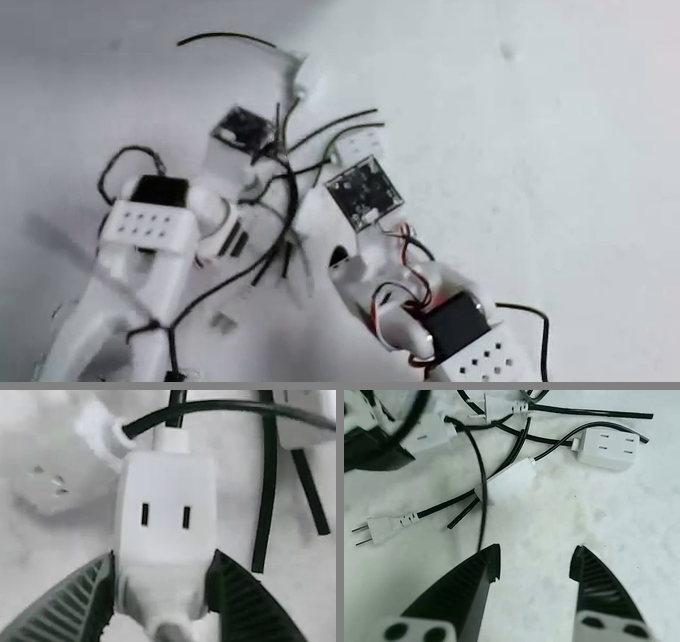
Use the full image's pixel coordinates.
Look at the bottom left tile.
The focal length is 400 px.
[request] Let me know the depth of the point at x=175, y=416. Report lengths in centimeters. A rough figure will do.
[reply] 12 centimeters.
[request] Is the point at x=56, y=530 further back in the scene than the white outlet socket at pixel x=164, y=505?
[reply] Yes.
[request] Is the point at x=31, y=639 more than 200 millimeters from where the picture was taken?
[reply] No.
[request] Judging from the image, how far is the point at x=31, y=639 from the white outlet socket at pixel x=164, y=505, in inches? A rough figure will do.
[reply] 2 inches.
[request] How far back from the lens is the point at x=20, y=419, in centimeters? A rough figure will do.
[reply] 17 centimeters.
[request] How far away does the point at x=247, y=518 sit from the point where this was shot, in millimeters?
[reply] 175 millimeters.
